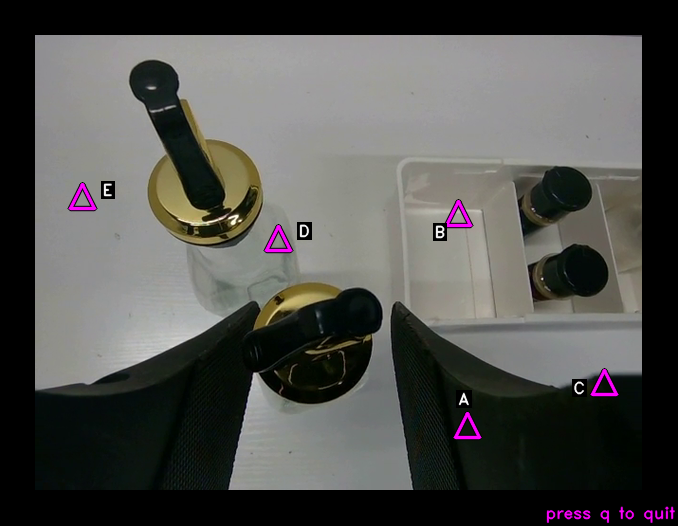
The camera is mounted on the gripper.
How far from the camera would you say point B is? 409 millimeters
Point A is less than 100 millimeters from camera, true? yes
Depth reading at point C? 34 millimeters
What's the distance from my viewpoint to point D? 175 millimeters
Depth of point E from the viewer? 377 millimeters
